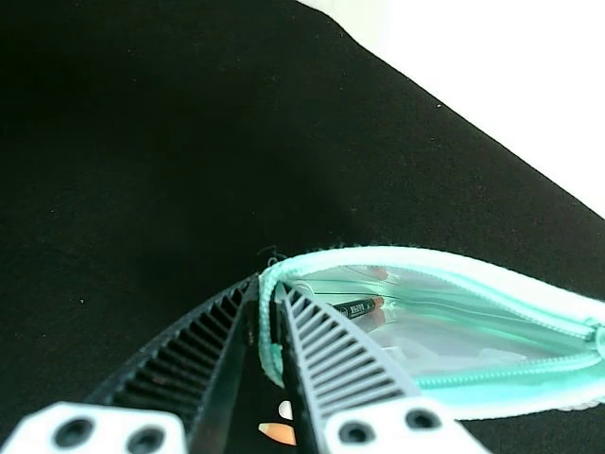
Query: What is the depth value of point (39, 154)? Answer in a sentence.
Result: The z-distance from the camera to point (39, 154) is 9.2 inches.
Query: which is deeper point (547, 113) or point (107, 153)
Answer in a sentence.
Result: Between point (547, 113) and point (107, 153), the object deeper in the scene is point (547, 113).
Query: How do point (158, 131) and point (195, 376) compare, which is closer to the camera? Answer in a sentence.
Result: Between point (158, 131) and point (195, 376), the one that comes first in depth is point (195, 376).
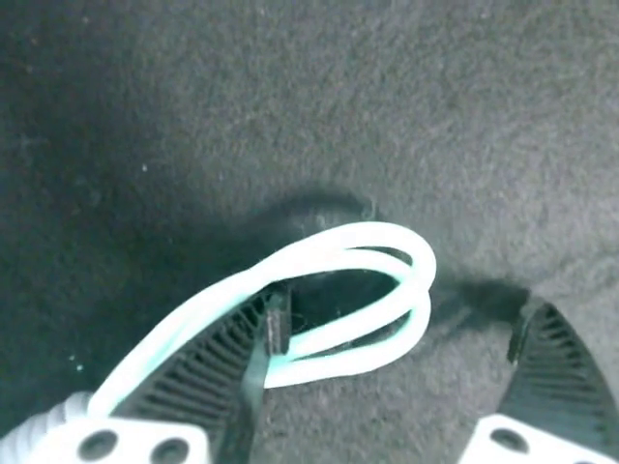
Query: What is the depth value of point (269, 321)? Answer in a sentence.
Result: The z-distance from the camera to point (269, 321) is 4.3 inches.
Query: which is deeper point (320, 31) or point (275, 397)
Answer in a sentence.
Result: Between point (320, 31) and point (275, 397), the object deeper in the scene is point (275, 397).
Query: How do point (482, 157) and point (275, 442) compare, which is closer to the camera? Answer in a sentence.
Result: Between point (482, 157) and point (275, 442), the one that comes first in depth is point (482, 157).
